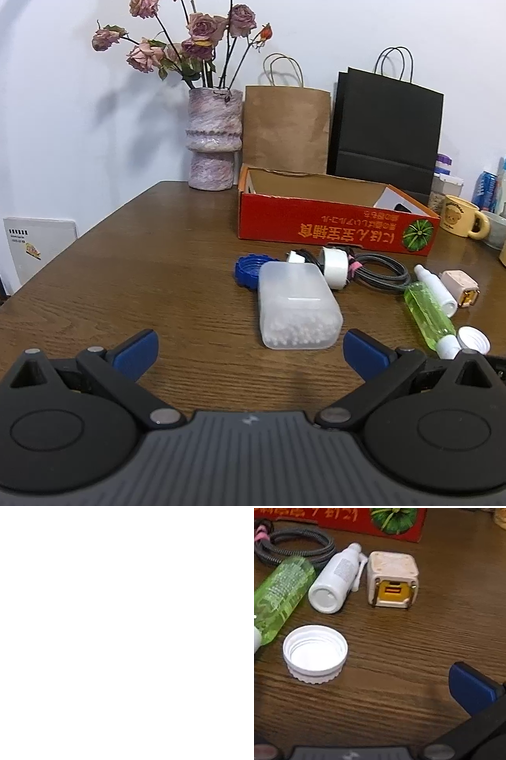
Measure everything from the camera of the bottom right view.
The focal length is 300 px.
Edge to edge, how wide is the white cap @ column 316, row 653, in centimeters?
4.1cm.
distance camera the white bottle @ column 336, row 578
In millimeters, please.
241mm.
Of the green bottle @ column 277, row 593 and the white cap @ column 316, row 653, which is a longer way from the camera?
The green bottle.
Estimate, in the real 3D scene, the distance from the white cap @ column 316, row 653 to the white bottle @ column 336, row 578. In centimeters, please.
7.4cm.
